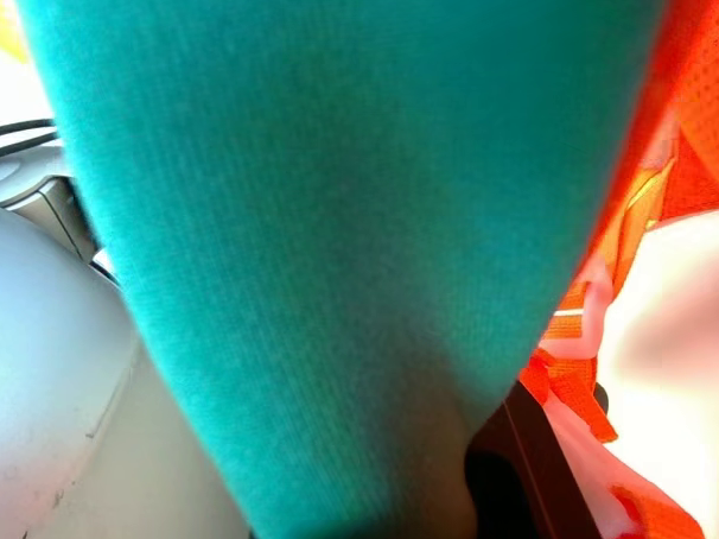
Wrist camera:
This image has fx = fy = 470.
(1) From this vantage point, how far off is the point at (577, 525)? Measure in centimetres.
Solution: approx. 5.7 centimeters
(2) From this vantage point, how far off is the point at (536, 406)? Measure in centimetres.
Solution: approx. 6.9 centimeters
(3) From this vantage point, how far off is the point at (699, 354)? Measure in centimetres.
Solution: approx. 25.4 centimeters
(4) From this vantage point, how far off is the point at (679, 376)? Measure in centimetres.
Solution: approx. 25.6 centimeters
